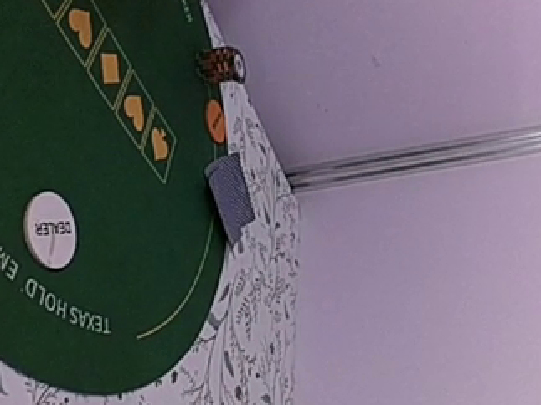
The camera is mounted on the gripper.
Say whether the point at (x=215, y=253) is located less than 100 centimeters from the camera that shot this. Return a boolean.

True

Next, the distance between the point at (x=483, y=216) and the point at (x=118, y=158). Report lengths in centimeters.

Just about 57.9 centimeters.

What distance separates the point at (x=315, y=281) from the camera in centimeters?

Approximately 84.2 centimeters.

